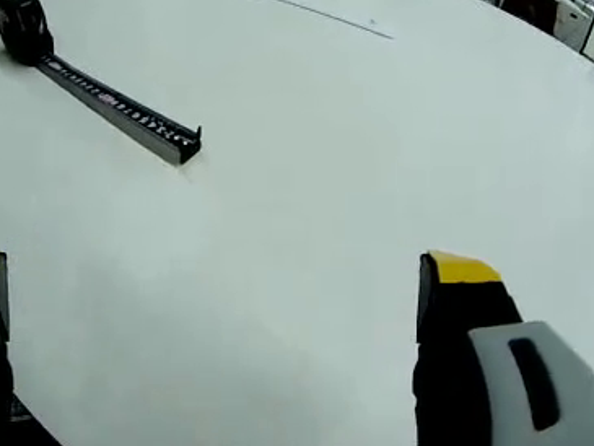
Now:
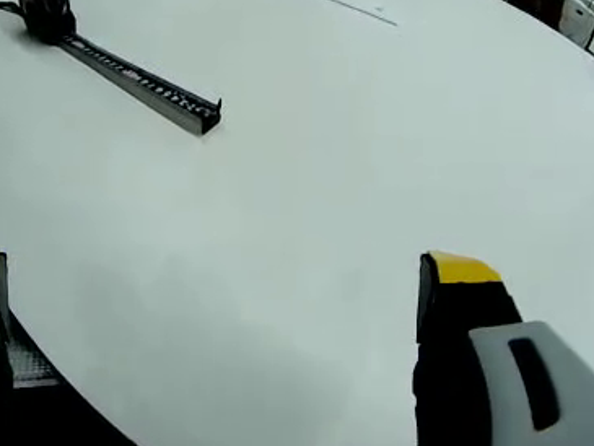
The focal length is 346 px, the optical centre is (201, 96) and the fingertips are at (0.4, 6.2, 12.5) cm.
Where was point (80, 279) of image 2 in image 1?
[60, 302]
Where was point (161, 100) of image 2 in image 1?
[138, 126]
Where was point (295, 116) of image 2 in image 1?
[283, 139]
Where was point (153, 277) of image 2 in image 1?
[137, 299]
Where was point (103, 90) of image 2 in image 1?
[80, 115]
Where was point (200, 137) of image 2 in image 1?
[179, 167]
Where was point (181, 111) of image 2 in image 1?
[159, 139]
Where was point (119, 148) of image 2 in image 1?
[93, 179]
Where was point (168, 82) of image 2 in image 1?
[145, 107]
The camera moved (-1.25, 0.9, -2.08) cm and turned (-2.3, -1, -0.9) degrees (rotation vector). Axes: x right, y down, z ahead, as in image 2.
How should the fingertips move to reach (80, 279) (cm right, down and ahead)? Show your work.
Match in image 1: (60, 302)
Lens distortion: too large to triangulate
Estimated depth: about 19.0 cm
Right of the camera: about -7.7 cm
Down from the camera: about 11.7 cm
From the fingertips = (right, down, depth) - fingertips = (-7.7, 11.7, 19.0) - (0.4, 6.2, 12.5) = (-8.1, 5.5, 6.5) cm
Would closing now pinch that exact spot? no
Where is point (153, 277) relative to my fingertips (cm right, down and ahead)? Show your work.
Match in image 1: (137, 299)
Lens distortion: too large to triangulate
Estimated depth: about 19.5 cm
Right of the camera: about -3.0 cm
Down from the camera: about 11.4 cm
From the fingertips = (right, down, depth) - fingertips = (-3.0, 11.4, 19.5) - (0.4, 6.2, 12.5) = (-3.4, 5.2, 7.0) cm
Would closing now pinch that exact spot? no
